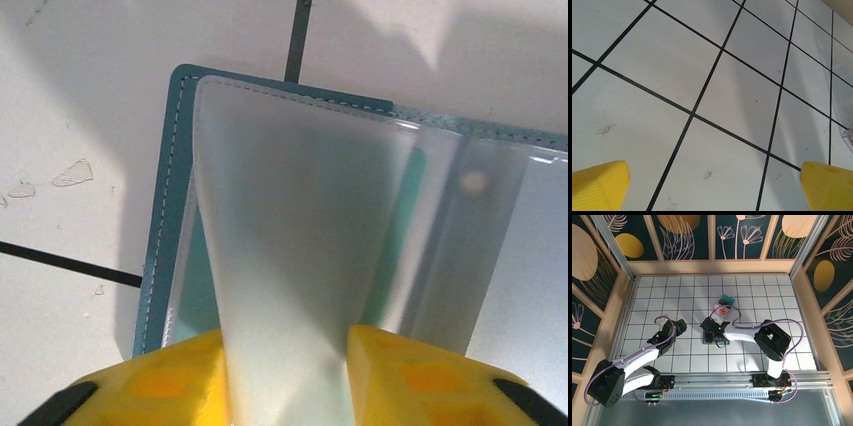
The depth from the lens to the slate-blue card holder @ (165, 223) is 11 cm.
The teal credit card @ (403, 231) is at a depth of 9 cm.
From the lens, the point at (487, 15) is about 8 cm away.
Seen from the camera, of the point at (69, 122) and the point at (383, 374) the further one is the point at (69, 122).
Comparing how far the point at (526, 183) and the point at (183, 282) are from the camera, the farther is the point at (183, 282).
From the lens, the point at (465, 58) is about 9 cm away.
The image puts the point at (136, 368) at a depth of 7 cm.
